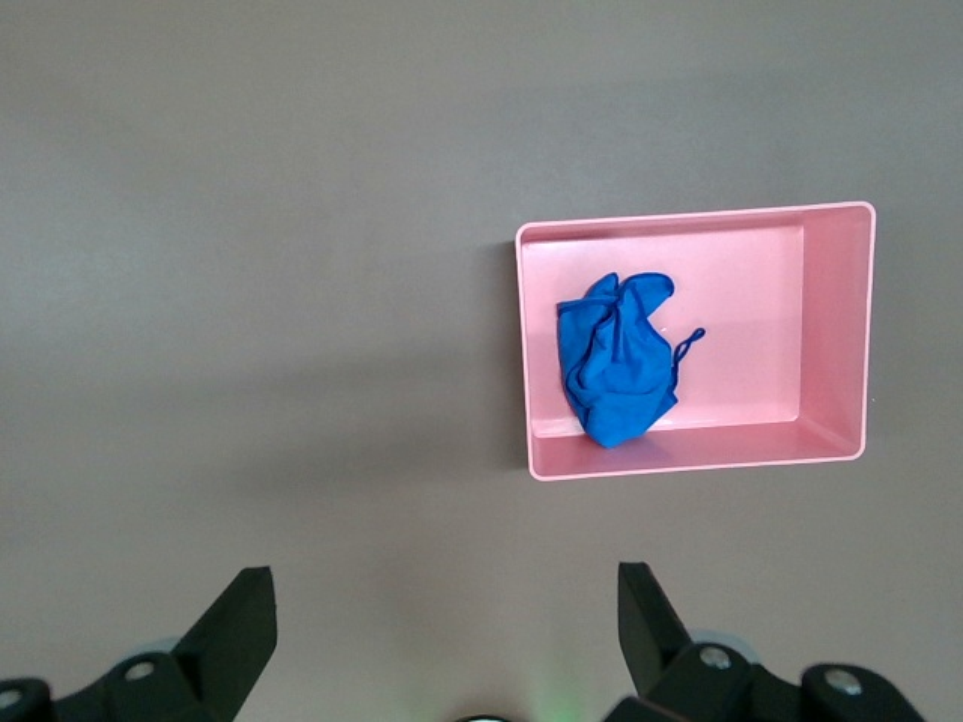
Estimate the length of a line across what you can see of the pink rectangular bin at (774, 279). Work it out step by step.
Physical size ≈ 32.7 cm
Edge pixels: (523, 352), (869, 330)
Size in pixels = √((869 - 523)² + (352 - 330)²) = 347 px
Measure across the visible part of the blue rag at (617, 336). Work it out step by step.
Physical size ≈ 15.1 cm
Edge pixels: (589, 290), (664, 412)
Size in pixels = √((664 - 589)² + (412 - 290)²) = 143 px
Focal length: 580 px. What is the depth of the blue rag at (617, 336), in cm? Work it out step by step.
Depth = focal length × physical size / size in pixels = 580 × 15.1 / 143 = 61.2 cm
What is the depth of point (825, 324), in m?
0.580
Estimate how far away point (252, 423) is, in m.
0.644
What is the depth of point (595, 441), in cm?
62.6
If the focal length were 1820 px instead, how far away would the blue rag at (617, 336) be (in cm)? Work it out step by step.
Depth = focal length × physical size / size in pixels = 1820 × 15.1 / 143 = 192.2 cm
